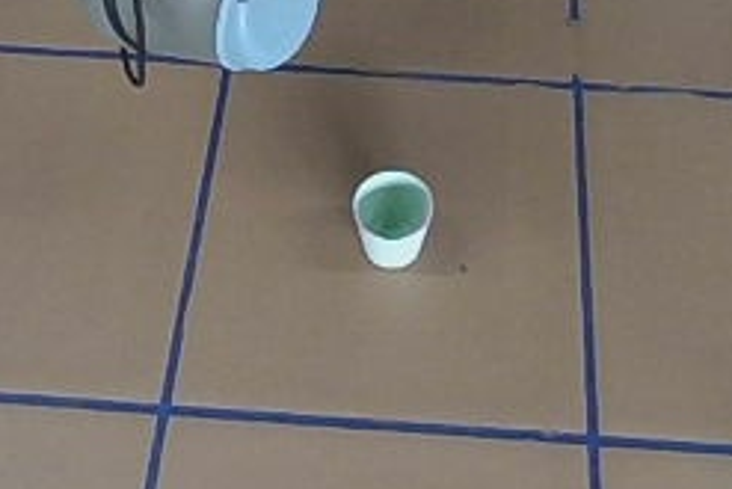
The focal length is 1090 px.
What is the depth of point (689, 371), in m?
1.04
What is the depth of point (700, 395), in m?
1.03
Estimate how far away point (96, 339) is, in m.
1.06
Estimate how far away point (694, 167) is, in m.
1.18
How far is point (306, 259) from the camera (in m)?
1.11
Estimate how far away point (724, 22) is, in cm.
129.6
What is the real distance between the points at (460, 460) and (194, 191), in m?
0.39
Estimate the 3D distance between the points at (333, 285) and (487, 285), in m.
0.15
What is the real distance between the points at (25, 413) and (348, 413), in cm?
30.0
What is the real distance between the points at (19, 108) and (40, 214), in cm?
14.6
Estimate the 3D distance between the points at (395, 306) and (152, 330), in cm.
23.8
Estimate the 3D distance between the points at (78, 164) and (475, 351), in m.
0.47
